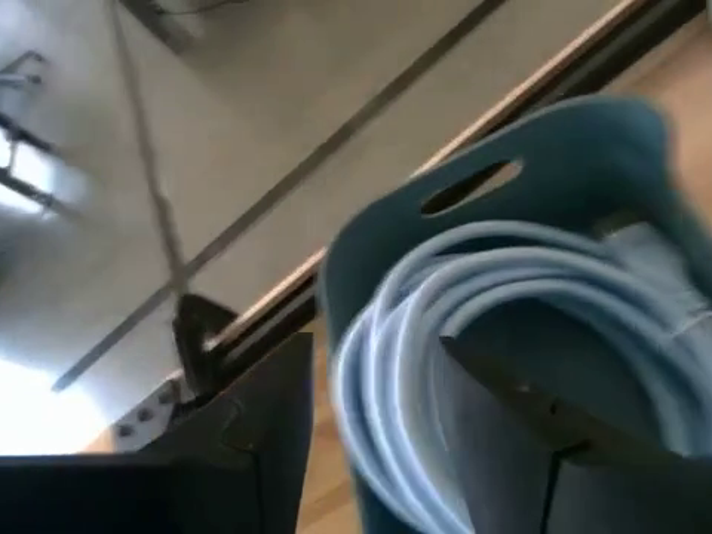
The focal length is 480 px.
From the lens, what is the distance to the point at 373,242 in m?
0.23

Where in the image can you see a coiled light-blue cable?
[549,318]

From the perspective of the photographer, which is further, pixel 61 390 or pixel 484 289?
pixel 61 390

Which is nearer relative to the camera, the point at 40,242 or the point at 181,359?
the point at 181,359

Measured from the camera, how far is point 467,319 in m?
0.20

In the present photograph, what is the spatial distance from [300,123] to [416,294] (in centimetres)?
179.9

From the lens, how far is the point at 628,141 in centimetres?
19.6

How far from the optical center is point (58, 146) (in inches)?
112.34

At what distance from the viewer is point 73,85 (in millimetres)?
3030

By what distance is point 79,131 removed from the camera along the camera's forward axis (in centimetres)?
280.5

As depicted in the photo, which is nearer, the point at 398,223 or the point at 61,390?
the point at 398,223

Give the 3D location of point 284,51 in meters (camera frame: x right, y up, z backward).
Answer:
(-0.329, 0.980, -2.170)

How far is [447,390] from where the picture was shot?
9.7 cm

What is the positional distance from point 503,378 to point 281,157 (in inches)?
72.54

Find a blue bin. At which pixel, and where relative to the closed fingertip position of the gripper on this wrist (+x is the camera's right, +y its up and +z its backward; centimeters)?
[505, 165], offset (6.5, 6.8, -11.9)

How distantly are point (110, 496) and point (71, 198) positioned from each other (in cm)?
296.4

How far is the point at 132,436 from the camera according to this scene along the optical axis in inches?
12.45

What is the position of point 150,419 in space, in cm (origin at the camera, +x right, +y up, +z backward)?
(-14.0, -10.3, -31.7)

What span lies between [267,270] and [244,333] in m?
1.32
